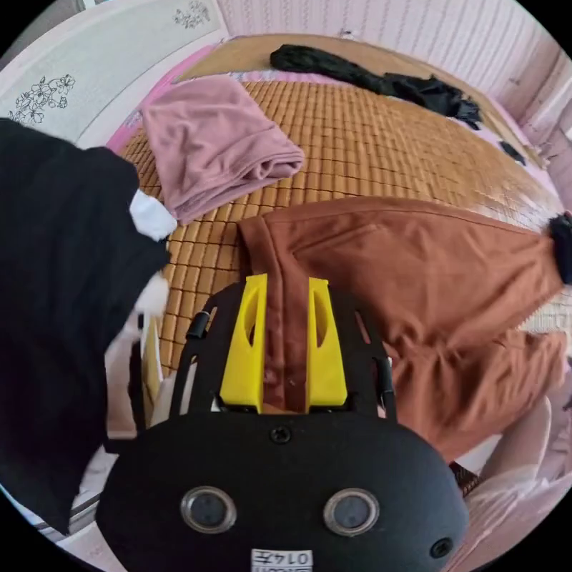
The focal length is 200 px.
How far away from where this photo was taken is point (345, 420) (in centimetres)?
5.1

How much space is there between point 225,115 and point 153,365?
52.5cm

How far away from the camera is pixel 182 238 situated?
1.192ft

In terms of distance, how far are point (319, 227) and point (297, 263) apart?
82mm

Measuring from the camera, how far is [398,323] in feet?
0.979

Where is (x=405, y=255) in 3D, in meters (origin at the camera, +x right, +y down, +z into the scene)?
(0.232, -0.057, 0.348)

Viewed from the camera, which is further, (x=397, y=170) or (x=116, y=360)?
(x=397, y=170)

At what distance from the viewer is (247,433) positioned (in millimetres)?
48

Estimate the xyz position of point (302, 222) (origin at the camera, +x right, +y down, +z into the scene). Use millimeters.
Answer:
(31, -118, 362)

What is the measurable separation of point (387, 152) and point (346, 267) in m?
0.365

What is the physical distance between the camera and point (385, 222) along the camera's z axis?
366 millimetres

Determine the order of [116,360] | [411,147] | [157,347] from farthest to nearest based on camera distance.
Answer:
[411,147] > [157,347] > [116,360]

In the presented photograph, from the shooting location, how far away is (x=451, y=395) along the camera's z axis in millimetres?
276

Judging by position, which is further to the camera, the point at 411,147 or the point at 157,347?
the point at 411,147

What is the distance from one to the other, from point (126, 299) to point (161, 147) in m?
0.410

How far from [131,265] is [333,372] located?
0.413 feet

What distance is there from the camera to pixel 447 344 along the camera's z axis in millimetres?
293

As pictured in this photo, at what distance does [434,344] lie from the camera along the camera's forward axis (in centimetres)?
29.3

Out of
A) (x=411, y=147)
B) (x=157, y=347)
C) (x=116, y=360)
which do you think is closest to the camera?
(x=116, y=360)

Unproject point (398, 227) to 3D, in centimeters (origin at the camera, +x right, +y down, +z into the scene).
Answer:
(23.2, -11.8, 36.4)

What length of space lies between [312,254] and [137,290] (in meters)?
0.278

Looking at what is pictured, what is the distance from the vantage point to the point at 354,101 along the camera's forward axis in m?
0.474
